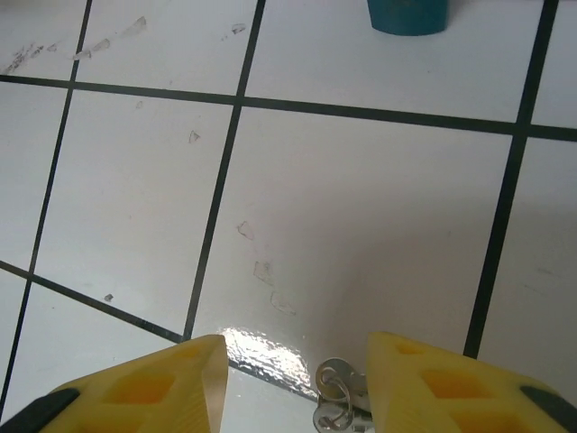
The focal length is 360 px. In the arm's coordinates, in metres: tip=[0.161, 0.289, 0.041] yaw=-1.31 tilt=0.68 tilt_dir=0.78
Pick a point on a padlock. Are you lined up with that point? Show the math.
Padlock: at (341, 400)
Going straight down, the gripper lands at: (330, 329)
Gap right in the picture ≈ 0.003 m
Gap up in the picture ≈ -0.024 m
Picture right, in the arm's axes = (cos(yaw), sin(yaw)) = (cos(-1.31), sin(-1.31)) = (0.258, -0.966)
Picture up, in the arm's axes = (-sin(yaw), cos(yaw)) = (0.966, 0.258)
Move = gap right · picture right + gap up · picture up = 0.003 · (0.258, -0.966) + (-0.024) · (0.966, 0.258) = (-0.022, -0.009) m
Target = tip + move = (0.161, 0.289) + (-0.022, -0.009) = (0.139, 0.280) m
Length of the move = √((-0.022)² + (-0.009)²) = 0.024 m
Lined up (within 0.02 m)? 0.024 ≥ 0.02, so no
